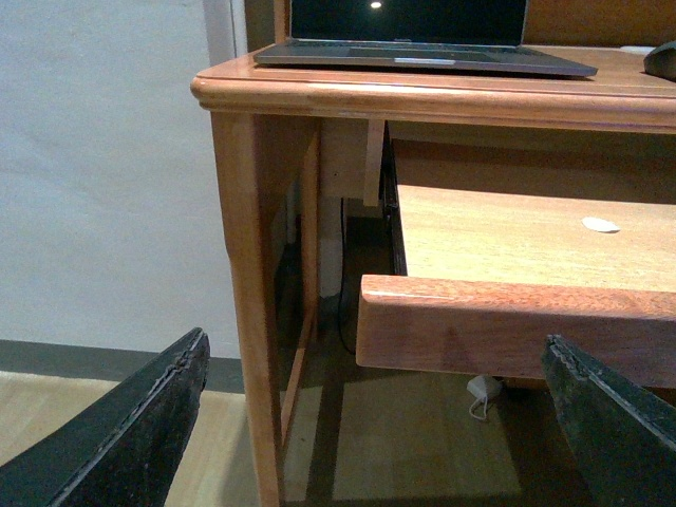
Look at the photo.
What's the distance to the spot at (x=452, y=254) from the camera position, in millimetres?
~264 millimetres.
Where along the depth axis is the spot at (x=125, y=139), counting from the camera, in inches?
~26.2 inches.
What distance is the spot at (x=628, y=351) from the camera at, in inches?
~7.9 inches.
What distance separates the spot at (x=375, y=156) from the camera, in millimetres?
~360 millimetres.
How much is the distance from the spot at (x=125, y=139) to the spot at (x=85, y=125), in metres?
~0.064 metres.
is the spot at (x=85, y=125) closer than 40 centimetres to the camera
Nope.
